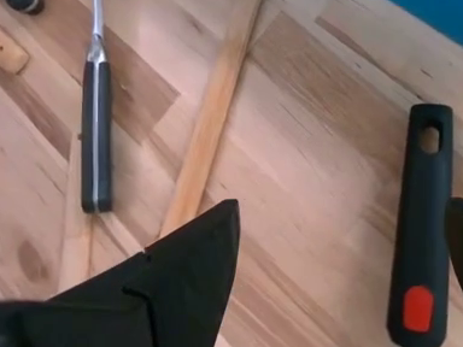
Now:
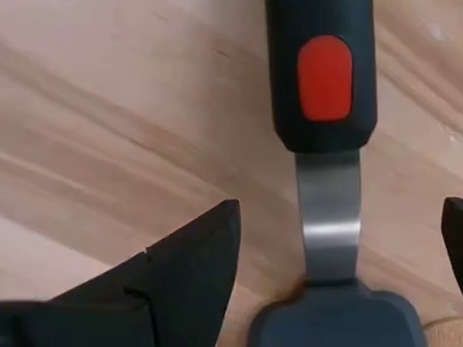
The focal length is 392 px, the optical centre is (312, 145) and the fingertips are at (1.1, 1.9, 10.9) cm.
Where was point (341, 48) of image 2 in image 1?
[429, 295]
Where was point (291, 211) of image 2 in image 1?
out of view
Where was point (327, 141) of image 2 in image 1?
[414, 342]
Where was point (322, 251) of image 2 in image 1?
out of view
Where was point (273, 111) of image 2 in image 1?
[387, 316]
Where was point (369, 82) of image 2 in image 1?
[442, 315]
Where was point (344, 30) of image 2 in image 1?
[432, 285]
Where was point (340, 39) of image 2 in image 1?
[429, 290]
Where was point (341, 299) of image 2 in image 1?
out of view
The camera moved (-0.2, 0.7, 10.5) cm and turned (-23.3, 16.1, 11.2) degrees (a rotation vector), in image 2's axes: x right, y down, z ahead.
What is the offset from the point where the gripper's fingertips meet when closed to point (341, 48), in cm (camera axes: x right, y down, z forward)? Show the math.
Same point in image 1: (429, 295)
Lens distortion: small
Corrected for the turn = (429, 295) rotated by (23.3, -16.1, -11.2) degrees = (321, 114)
Shift in y = 114 - 48 = 66 px
Pixels from centre = 114 - 145 = -31 px
Depth = (focal length * move down - pixels from centre * move ahead) / shift = (392 * 0.7 - (-31) * 10.5) / 66 = (274.4 - (-325.5)) / 66 = 599.9 / 66 = 9.1 cm
Right of the camera = (x - centre x) * depth / focal length = (341 - 312) * 9.1 / 392 = 0.7 cm
Down from the camera = (y - centre y) * depth / focal length = (48 - 145) * 9.1 / 392 = -2.3 cm
Offset = (right, down, depth) - fingertips = (0.7, -2.3, 9.1) - (1.1, 1.9, 10.9) = (-0.4, -4.2, -1.8) cm
Between the fingers? no
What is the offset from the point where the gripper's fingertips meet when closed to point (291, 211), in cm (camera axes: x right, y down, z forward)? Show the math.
Same point in image 1: out of view, so can't triangulate
Depth ~ 13.5 cm
Right of the camera = (x - centre x) * depth / focal length = (291 - 312) * 13.5 / 392 = -0.7 cm
Down from the camera = (y - centre y) * depth / focal length = (211 - 145) * 13.5 / 392 = 2.3 cm
Offset = (right, down, depth) - fingertips = (-0.7, 2.3, 13.5) - (1.1, 1.9, 10.9) = (-1.8, 0.4, 2.6) cm
Between the fingers? no
